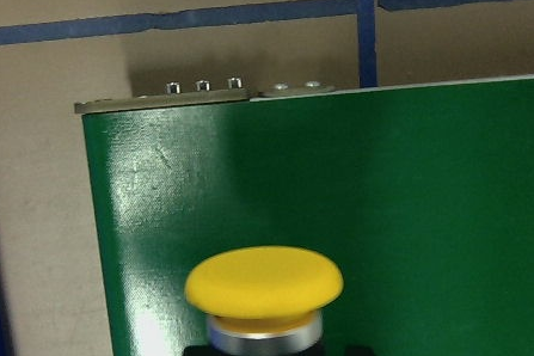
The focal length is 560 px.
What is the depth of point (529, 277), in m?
0.254
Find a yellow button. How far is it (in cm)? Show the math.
Pixel: (257, 283)
Endpoints: (188, 279), (342, 287)
Apparent size = √((342 - 188)² + (287 - 279)²) = 154 px
Physical size ≈ 4.3 cm
Depth = focal length · physical size / apparent size = 560 · 4.3 / 154 = 15.6 cm
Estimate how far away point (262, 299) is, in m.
0.143
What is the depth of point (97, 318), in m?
0.344
